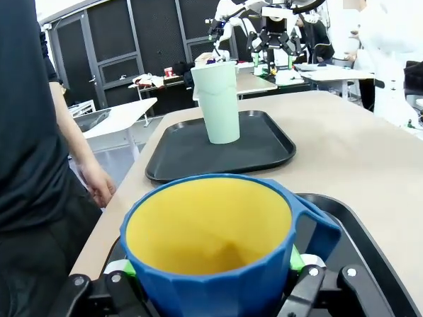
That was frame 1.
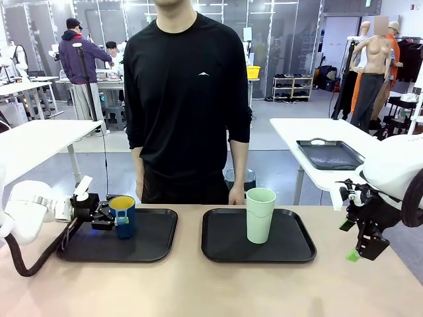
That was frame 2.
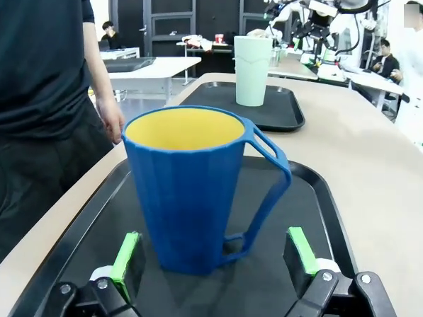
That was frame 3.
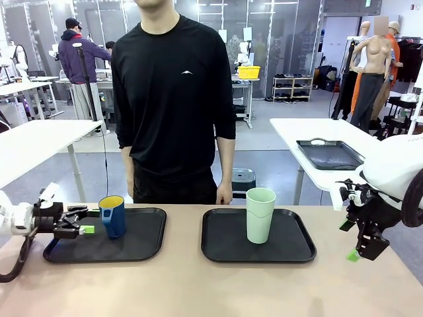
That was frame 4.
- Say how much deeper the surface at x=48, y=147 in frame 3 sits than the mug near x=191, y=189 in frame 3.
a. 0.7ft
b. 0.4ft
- a. 0.7ft
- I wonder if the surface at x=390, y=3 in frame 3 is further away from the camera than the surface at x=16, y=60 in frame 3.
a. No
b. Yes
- b. Yes
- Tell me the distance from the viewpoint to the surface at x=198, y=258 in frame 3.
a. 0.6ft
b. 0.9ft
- a. 0.6ft
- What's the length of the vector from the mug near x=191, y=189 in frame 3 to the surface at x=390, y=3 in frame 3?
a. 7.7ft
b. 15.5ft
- b. 15.5ft
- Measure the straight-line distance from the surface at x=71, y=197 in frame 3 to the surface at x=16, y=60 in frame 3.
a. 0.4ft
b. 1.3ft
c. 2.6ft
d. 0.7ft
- d. 0.7ft
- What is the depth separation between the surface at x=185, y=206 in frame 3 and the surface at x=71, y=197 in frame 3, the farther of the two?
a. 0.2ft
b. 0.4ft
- b. 0.4ft
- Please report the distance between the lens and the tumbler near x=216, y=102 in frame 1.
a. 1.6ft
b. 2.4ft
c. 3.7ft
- a. 1.6ft
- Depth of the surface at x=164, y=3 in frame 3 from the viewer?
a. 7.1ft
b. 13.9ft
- b. 13.9ft
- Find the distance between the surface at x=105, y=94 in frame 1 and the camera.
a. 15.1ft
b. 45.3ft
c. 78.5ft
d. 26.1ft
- a. 15.1ft
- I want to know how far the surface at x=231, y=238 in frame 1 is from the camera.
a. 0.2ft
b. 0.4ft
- b. 0.4ft
